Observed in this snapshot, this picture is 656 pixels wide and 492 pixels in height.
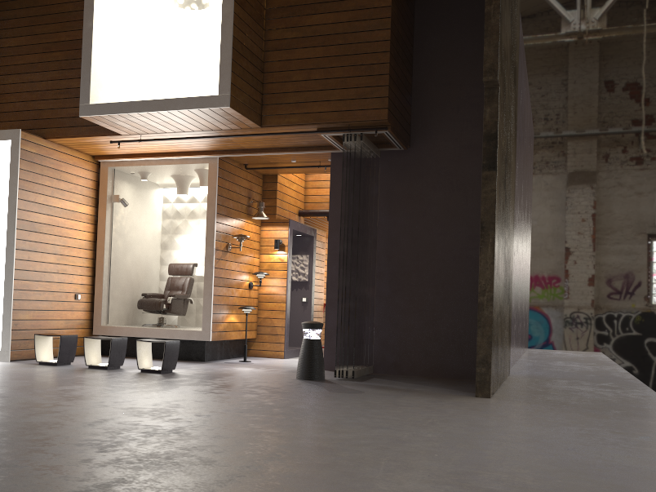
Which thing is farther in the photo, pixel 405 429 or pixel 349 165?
pixel 349 165

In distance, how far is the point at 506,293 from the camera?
9.33 m

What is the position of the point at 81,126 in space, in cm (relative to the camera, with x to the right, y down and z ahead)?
(-336, -163, 984)

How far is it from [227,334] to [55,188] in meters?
3.27

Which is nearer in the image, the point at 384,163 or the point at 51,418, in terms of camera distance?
the point at 51,418

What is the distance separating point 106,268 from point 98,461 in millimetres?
7738

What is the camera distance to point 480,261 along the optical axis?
750 centimetres

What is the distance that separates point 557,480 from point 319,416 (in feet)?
7.45

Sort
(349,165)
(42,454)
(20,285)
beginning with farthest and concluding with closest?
(20,285) → (349,165) → (42,454)

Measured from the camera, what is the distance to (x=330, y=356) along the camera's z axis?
32.6ft

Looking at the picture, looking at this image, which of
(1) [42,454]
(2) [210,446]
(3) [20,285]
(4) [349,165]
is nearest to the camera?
(1) [42,454]

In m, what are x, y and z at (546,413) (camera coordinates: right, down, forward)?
(1.92, 1.47, 6.36)

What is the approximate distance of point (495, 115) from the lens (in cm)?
760

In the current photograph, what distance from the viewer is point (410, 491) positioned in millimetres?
3346

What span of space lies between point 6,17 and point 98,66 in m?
2.57

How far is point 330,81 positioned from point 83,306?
511cm

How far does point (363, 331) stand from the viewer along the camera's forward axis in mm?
9034

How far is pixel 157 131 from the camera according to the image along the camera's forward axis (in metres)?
9.39

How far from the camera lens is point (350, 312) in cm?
873

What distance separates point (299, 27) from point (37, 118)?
3.95 m

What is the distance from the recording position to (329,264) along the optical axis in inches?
397

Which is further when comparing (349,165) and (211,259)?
(211,259)

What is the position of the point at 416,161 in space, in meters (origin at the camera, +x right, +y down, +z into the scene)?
(1.19, -1.12, 9.84)
